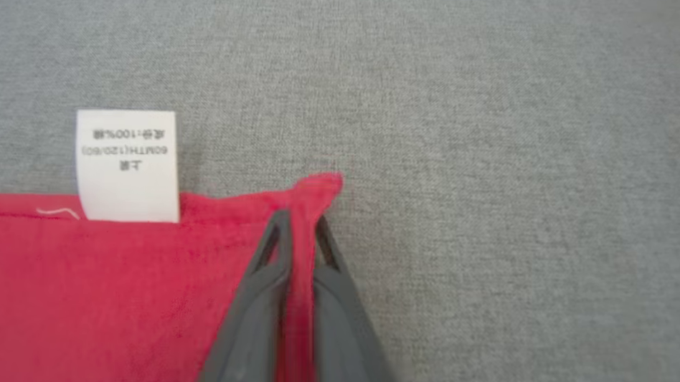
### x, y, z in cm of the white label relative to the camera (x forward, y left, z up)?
(9.3, 5.0, 1.9)

